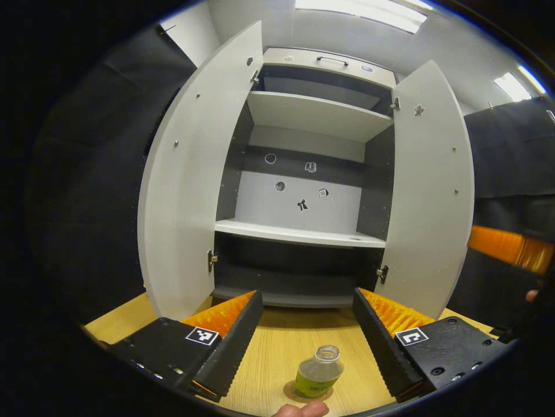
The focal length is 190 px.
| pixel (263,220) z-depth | 694mm. |
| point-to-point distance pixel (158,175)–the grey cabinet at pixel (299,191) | 544mm. |
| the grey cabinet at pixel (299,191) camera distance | 682mm. |
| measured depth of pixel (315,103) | 471mm. |
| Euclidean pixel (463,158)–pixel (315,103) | 441mm. |
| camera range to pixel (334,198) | 682mm. |
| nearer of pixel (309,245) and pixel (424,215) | Pixel (424,215). |
